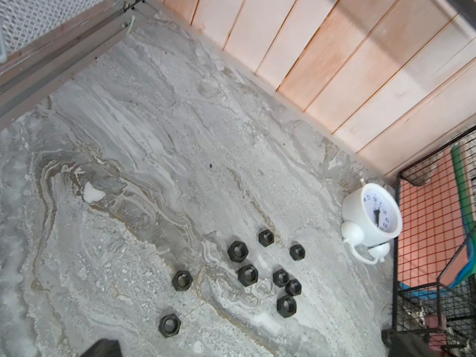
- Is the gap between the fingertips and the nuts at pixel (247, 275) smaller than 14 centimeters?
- No.
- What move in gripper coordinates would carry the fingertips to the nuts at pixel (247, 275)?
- 1.0 centimeters to the left, then 14.6 centimeters down, then 18.5 centimeters forward.
